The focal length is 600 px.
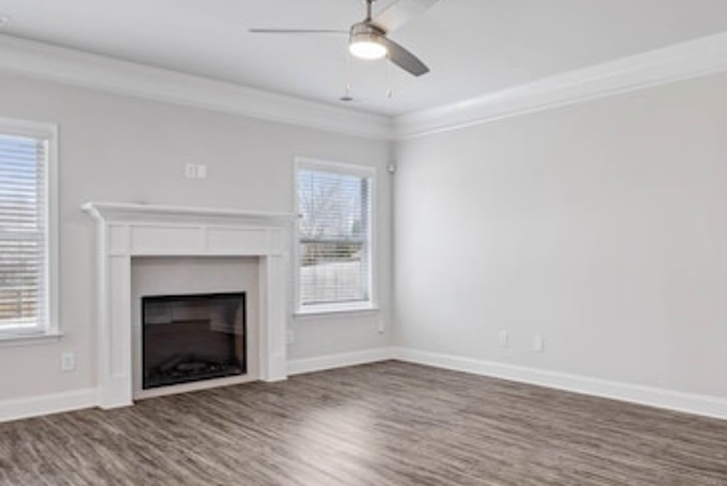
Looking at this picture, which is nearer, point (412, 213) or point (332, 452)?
point (332, 452)

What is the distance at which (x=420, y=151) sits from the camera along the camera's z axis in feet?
21.8

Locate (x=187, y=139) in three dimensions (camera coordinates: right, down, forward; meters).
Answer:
(-1.52, -0.92, 5.65)

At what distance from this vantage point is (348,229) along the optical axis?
675 cm

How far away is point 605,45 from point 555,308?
89.0 inches

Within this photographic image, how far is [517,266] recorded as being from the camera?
554cm

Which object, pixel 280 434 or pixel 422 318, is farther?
pixel 422 318

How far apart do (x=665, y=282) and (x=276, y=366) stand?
3.64m

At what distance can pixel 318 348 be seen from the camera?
6.37 metres

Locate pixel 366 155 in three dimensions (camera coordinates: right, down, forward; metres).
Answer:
(0.07, -0.98, 6.81)

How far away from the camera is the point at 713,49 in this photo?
406 centimetres

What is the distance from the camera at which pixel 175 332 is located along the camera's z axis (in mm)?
5678

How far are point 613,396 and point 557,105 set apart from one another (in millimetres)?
2592

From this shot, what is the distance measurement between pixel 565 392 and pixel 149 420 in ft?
10.9

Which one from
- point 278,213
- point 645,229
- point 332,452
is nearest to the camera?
point 332,452

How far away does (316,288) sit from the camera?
6.48m

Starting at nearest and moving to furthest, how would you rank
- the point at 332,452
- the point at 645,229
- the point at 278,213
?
the point at 332,452 < the point at 645,229 < the point at 278,213

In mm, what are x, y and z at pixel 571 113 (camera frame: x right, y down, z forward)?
(1851, -1144, 5094)

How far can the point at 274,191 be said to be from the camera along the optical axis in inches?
242

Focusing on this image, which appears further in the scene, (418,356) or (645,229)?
(418,356)

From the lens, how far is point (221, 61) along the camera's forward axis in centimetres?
512

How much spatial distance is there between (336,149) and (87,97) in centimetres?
236

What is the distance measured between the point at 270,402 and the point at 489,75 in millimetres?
3351
